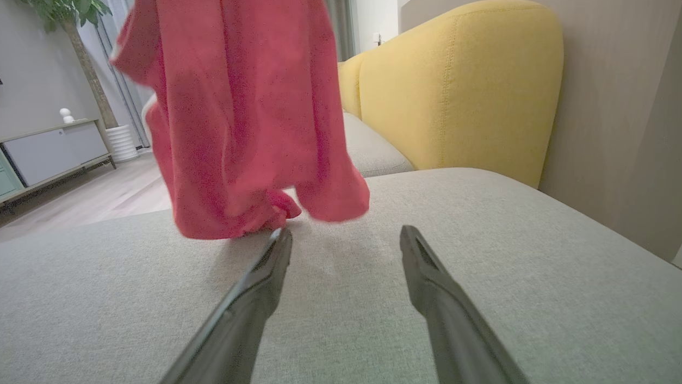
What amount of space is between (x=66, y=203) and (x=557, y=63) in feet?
9.126

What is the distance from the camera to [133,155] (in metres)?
2.992

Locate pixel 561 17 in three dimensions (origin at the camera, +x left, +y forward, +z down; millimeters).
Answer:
(-513, 624, -408)

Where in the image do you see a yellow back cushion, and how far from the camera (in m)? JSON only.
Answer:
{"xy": [461, 83], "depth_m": 0.596}

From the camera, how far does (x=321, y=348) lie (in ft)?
0.647

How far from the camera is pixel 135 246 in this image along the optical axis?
0.355 metres

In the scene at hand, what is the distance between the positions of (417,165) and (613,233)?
48.0 centimetres

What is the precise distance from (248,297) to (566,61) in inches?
33.25

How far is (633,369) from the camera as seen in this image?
6.24 inches

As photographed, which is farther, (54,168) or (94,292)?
(54,168)

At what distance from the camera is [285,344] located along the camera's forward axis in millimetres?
203

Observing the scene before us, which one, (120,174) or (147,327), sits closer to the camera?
(147,327)

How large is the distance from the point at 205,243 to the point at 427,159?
0.567m

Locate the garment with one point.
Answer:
(239, 104)

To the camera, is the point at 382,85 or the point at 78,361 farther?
the point at 382,85

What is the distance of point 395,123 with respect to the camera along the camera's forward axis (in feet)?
3.049

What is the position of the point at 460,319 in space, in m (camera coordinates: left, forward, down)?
(-0.030, 0.065, 0.032)

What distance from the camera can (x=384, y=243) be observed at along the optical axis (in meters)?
0.303

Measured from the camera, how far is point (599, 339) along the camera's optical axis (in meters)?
0.181
